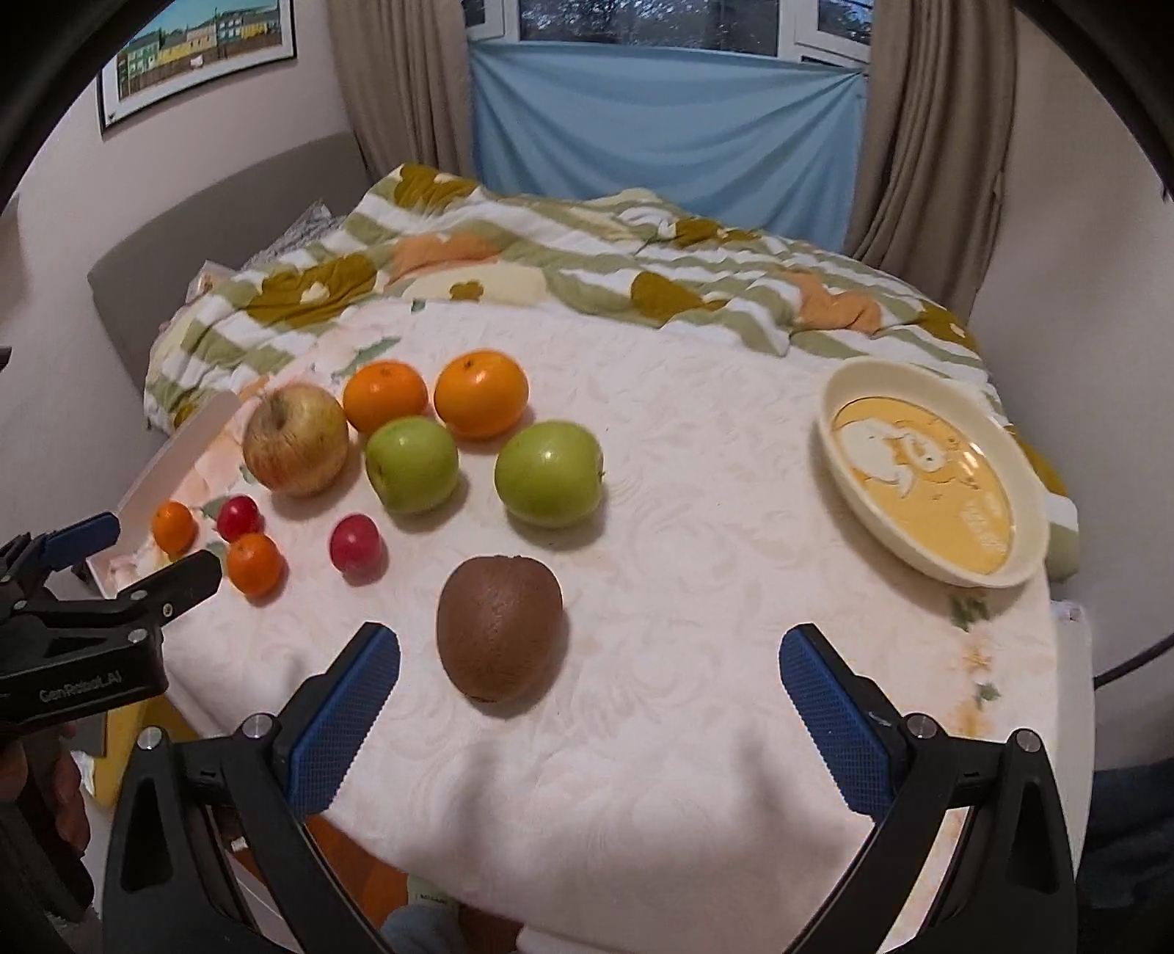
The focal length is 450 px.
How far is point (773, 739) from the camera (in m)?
0.16
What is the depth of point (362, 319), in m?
0.40
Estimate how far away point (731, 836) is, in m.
0.14
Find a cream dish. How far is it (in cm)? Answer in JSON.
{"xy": [932, 481], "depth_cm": 24.4}
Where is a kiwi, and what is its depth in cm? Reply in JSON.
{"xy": [501, 637], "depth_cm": 16.4}
